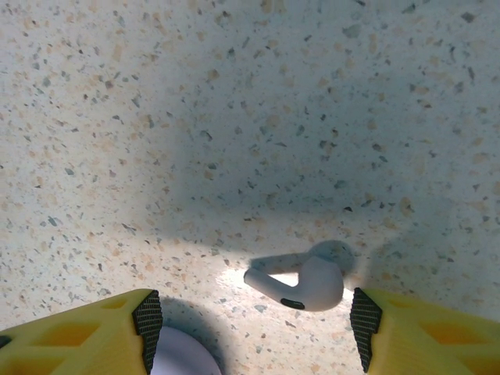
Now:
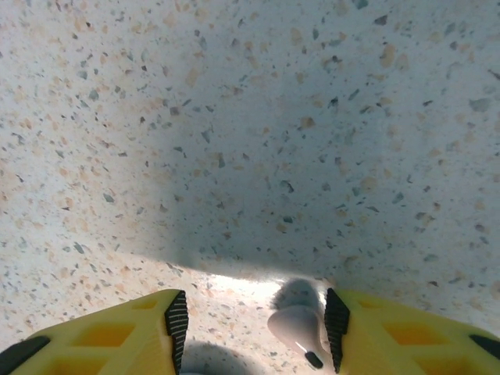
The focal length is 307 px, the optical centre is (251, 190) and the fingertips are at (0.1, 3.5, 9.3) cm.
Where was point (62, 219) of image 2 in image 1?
[36, 196]
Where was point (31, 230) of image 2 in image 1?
[14, 210]
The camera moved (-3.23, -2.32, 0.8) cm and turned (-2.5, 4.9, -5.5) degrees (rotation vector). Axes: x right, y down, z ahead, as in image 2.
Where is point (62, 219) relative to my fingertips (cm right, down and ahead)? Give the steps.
Match in image 1: (36, 196)
Lens distortion: small
Corrected for the turn = (36, 196) rotated by (2.5, -4.9, 5.5) degrees = (-5, 159)
Parallax in x = -5 − 62 = -67 px
Pixels from centre = -5 − 251 = -256 px
Depth = (focal length × move right − pixels from centre × move ahead) / parallax = (307 × (-3.23) − (-256) × 0.8) / (-67) = (-991.61 − (-204.8)) / (-67) = -786.81 / (-67) = 11.7 cm
Right of the camera = (x − centre x) × depth / focal length = (62 − 251) × 11.7 / 307 = -7.2 cm
Down from the camera = (y − centre y) × depth / focal length = (219 − 190) × 11.7 / 307 = 1.1 cm
Offset = (right, down, depth) − fingertips = (-7.2, 1.1, 11.7) − (0.1, 3.5, 9.3) = (-7.3, -2.4, 2.4) cm
Would the fingertips close on that exact spot? no
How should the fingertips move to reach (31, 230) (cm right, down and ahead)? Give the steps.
Match in image 1: (14, 210)
Lens distortion: small
Corrected for the turn = (14, 210) rotated by (2.5, -4.9, 5.5) degrees = (-31, 172)
Parallax in x = -31 − 31 = -62 px
Pixels from centre = -31 − 251 = -282 px
Depth = (focal length × move right − pixels from centre × move ahead) / parallax = (307 × (-3.23) − (-282) × 0.8) / (-62) = (-991.61 − (-225.6)) / (-62) = -766.01 / (-62) = 12.4 cm
Right of the camera = (x − centre x) × depth / focal length = (31 − 251) × 12.4 / 307 = -8.9 cm
Down from the camera = (y − centre y) × depth / focal length = (230 − 190) × 12.4 / 307 = 1.6 cm
Offset = (right, down, depth) − fingertips = (-8.9, 1.6, 12.4) − (0.1, 3.5, 9.3) = (-9.0, -1.9, 3.1) cm
Would the fingertips close on that exact spot? no
